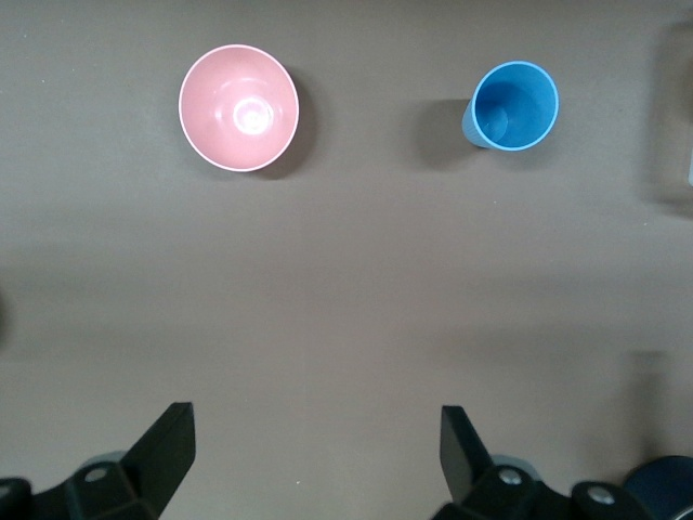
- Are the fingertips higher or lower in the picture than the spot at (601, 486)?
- higher
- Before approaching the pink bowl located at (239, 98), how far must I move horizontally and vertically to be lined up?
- left: 11.7 centimetres; up: 21.6 centimetres
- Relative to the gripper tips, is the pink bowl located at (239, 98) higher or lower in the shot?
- higher
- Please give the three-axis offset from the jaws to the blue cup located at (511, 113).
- right: 20.4 centimetres; up: 19.4 centimetres; forward: 34.6 centimetres
